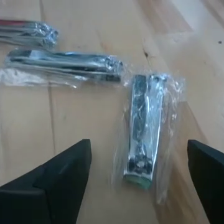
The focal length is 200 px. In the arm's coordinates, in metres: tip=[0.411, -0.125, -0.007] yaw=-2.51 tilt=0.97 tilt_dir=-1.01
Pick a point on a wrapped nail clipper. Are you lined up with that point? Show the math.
Wrapped nail clipper: at (145, 127)
Where the gripper would land, going straight down: (141, 149)
Offset right in the picture ≈ 0.002 m
Offset up in the picture ≈ 0.013 m
Picture right, in the arm's axes = (cos(yaw), sin(yaw)) = (cos(-2.51), sin(-2.51)) = (-0.807, -0.590)
Picture up, in the arm's axes = (-sin(yaw), cos(yaw)) = (0.590, -0.807)
Move = offset right × picture right + offset up × picture up = 0.002 × (-0.807, -0.590) + 0.013 × (0.590, -0.807) = (0.006, -0.012) m
Target = tip + move = (0.411, -0.125) + (0.006, -0.012) = (0.417, -0.137) m
Length of the move = √(0.006² + (-0.012)²) = 0.013 m
Lined up (within 0.02 m)? 0.013 < 0.02, so yes
